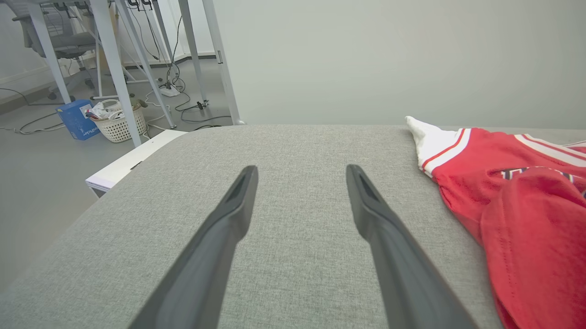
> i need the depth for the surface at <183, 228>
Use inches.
9.2 in
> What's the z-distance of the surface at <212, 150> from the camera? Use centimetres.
36.1 cm
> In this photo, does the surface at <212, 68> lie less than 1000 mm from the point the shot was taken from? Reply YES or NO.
NO
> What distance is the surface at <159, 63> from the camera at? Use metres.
2.538 m
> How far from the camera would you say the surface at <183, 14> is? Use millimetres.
1227 mm
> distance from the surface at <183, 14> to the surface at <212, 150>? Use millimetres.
1266 mm
